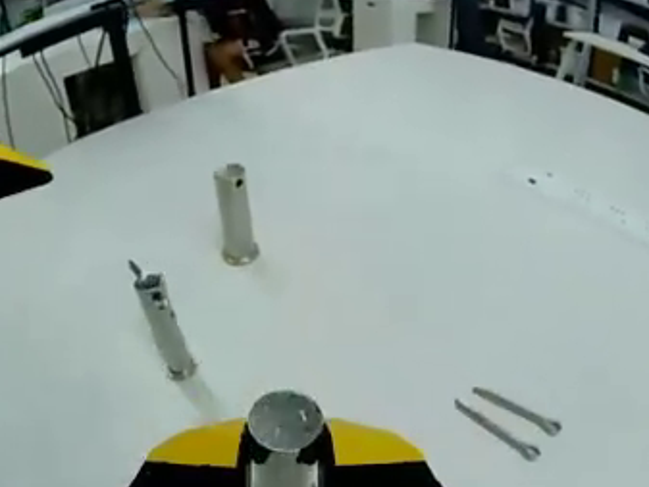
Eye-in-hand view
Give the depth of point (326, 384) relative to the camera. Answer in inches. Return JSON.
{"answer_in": 7.6}

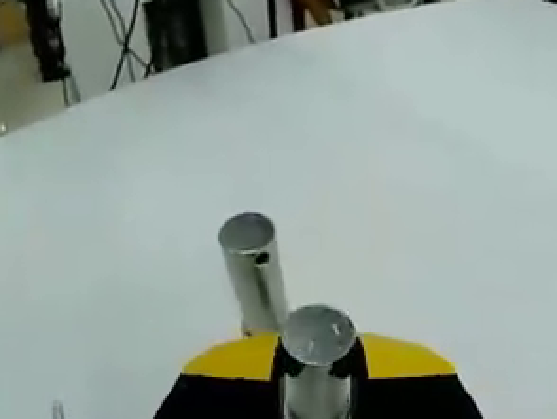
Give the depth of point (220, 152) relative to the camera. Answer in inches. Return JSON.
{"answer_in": 11.4}

